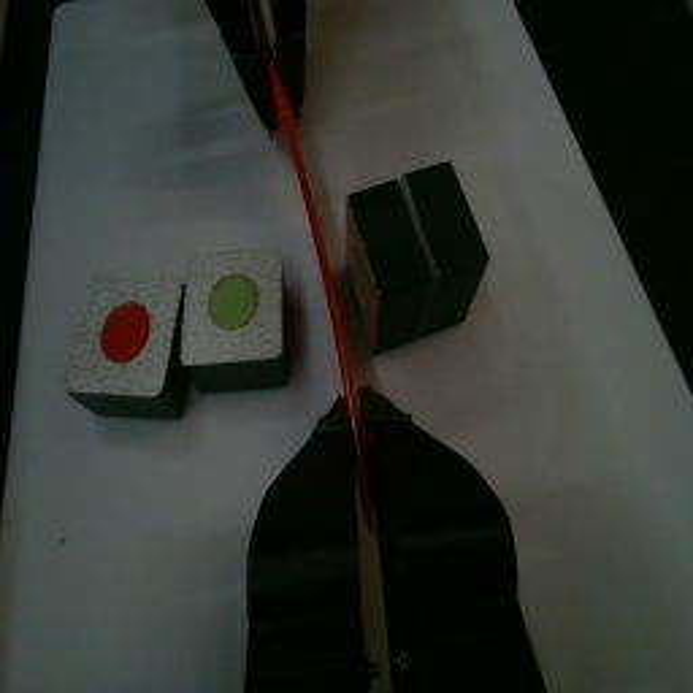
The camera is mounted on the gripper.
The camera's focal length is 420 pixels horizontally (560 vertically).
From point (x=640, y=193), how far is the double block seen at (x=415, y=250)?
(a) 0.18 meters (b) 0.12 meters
b
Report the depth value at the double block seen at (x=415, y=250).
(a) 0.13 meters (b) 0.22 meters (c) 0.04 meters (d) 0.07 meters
a
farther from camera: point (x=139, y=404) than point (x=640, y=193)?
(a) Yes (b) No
b
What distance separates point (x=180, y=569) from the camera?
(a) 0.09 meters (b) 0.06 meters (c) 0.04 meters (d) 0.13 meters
d
